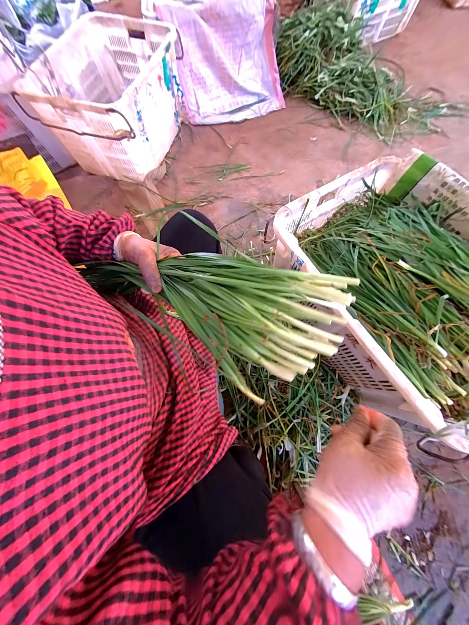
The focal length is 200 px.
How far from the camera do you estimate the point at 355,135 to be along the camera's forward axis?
1245 mm

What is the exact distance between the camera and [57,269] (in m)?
0.228

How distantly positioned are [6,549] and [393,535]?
1005 millimetres

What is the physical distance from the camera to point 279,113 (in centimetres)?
132.4

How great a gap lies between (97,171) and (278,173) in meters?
1.009

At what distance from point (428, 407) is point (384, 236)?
0.427 metres

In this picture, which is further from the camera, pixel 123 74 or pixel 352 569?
pixel 123 74

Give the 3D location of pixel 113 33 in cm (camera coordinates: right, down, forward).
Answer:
(-64.7, -148.9, 106.1)

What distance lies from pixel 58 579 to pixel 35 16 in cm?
230.5

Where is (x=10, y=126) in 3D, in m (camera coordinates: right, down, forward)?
(-1.070, -0.888, 0.951)

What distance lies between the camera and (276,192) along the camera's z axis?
1.089m

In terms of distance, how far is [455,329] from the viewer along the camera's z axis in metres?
0.432

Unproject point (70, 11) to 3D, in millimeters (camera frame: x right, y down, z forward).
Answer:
(-848, -1563, 1032)

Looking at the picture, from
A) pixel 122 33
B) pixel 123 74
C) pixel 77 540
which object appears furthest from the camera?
pixel 123 74

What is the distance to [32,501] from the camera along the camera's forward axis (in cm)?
12.2

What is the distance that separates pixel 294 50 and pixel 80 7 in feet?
4.093

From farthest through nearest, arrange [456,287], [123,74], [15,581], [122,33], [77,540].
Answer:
[123,74] > [122,33] > [456,287] > [77,540] > [15,581]

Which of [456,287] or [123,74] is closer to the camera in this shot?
[456,287]

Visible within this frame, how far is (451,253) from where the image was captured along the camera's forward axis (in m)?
0.488

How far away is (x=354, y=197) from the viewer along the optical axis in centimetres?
70.6

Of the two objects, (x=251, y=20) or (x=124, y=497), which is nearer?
(x=124, y=497)

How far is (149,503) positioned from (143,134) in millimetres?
1359

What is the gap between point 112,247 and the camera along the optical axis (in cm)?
32.9
